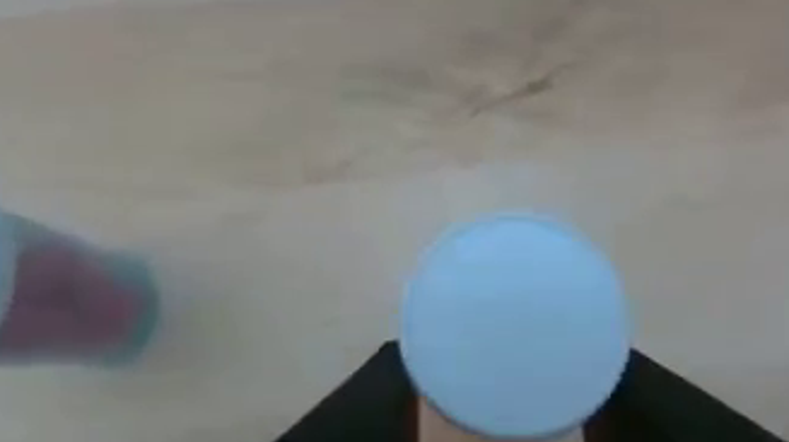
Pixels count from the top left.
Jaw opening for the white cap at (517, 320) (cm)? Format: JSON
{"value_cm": 2.5}
